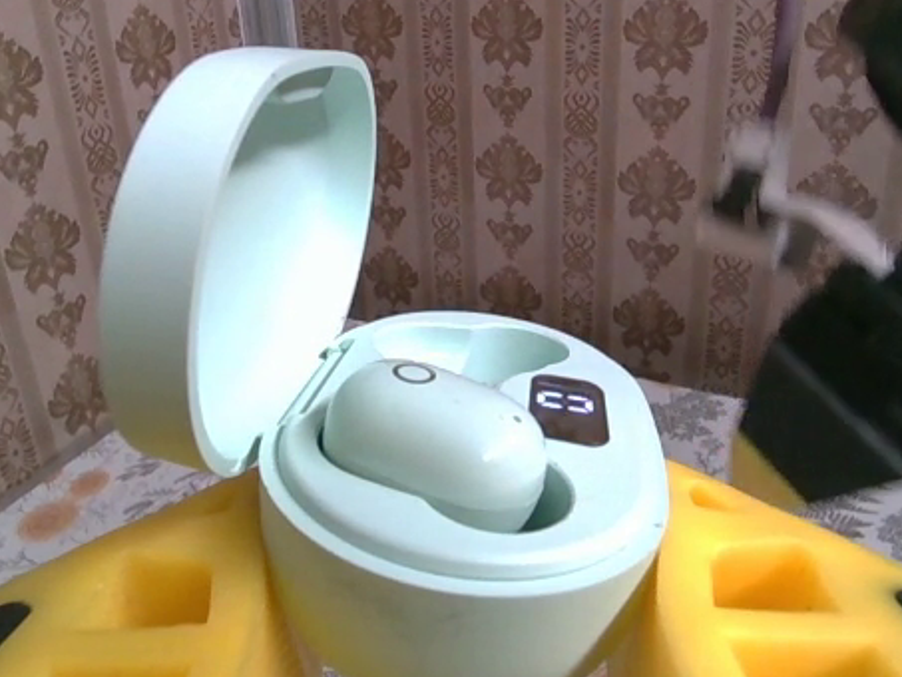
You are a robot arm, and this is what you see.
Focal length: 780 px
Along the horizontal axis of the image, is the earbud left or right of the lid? Right.
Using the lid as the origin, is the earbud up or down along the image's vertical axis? Down.
